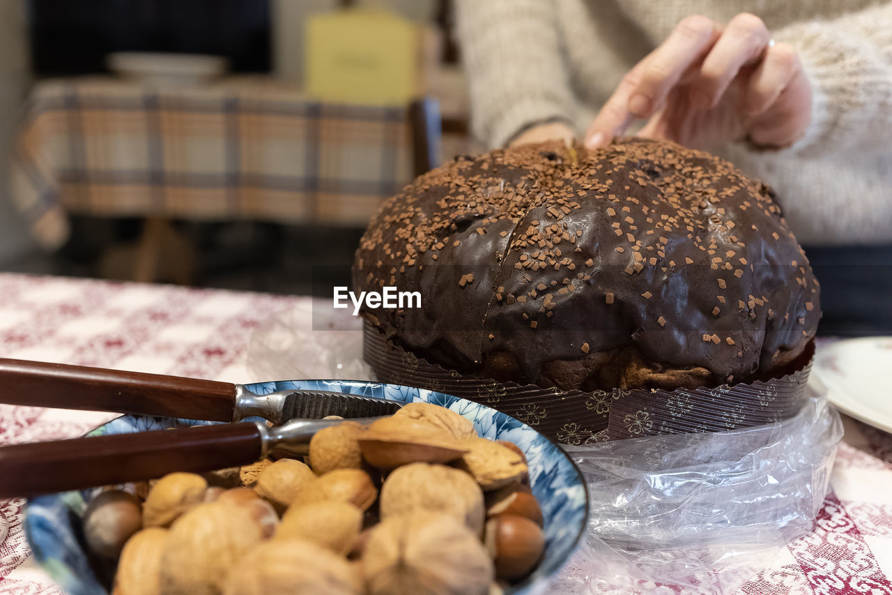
distance from camera to the point at (631,311)? Say it as you would aloud.
Answer:
forty-three centimetres
distance from camera to the chocolate panettone? Say it as you would aloud.
Answer:
forty-three centimetres
distance from camera to the bowl of nuts at pixel (332,510)? Say it as you would aloud.
Answer:
thirty-two centimetres
